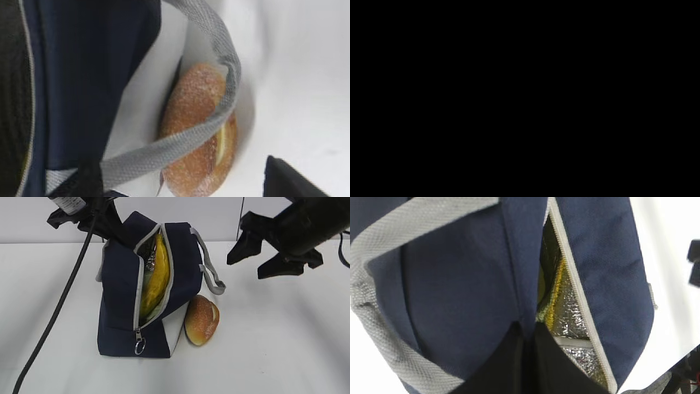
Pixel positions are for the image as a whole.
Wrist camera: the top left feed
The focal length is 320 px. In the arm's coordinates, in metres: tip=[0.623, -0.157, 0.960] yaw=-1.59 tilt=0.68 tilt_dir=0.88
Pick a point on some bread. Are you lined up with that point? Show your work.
Bread: at (191, 168)
Where the gripper would land if it went straight down: (287, 141)
Offset right in the image ≈ -0.057 m
Offset up in the image ≈ -0.018 m
Image right, in the arm's axes = (cos(yaw), sin(yaw)) = (cos(-1.59), sin(-1.59)) = (-0.019, -1.000)
Image up, in the arm's axes = (-sin(yaw), cos(yaw)) = (1.000, -0.019)
Move = offset right × image right + offset up × image up = -0.057 × (-0.019, -1.000) + (-0.018) × (1.000, -0.019) = (-0.017, 0.057) m
New position = tip + move = (0.623, -0.157) + (-0.017, 0.057) = (0.606, -0.100) m
Distance to move = √((-0.017)² + 0.057²) = 0.059 m
Lined up (within 0.02 m)? 0.059 ≥ 0.02, so no
